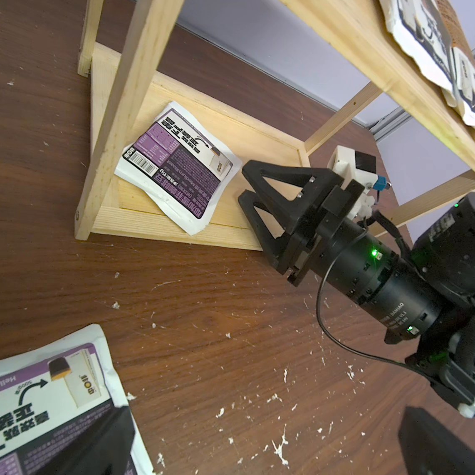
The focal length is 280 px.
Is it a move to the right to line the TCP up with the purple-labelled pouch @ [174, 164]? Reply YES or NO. NO.
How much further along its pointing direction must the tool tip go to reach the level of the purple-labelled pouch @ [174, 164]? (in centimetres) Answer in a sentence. Along the tool axis, the purple-labelled pouch @ [174, 164] sits beyond the tool tip by 20 cm.
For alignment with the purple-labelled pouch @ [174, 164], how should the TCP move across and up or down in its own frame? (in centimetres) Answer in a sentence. It's 8 cm to the left and 4 cm up in the gripper's frame.
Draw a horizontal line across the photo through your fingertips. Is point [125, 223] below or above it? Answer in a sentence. Point [125, 223] appears above the fingertips in the photo.
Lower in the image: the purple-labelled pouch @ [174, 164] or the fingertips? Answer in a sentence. In the image, the fingertips appear lower than the purple-labelled pouch @ [174, 164].
